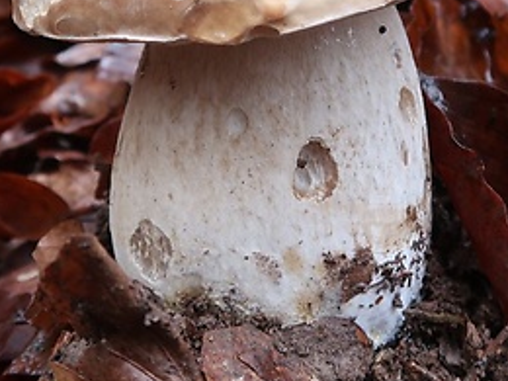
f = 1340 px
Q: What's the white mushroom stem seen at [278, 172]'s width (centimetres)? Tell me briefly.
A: Something like 6.2 cm.
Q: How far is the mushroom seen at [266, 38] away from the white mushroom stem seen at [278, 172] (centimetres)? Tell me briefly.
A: approx 2.7 cm
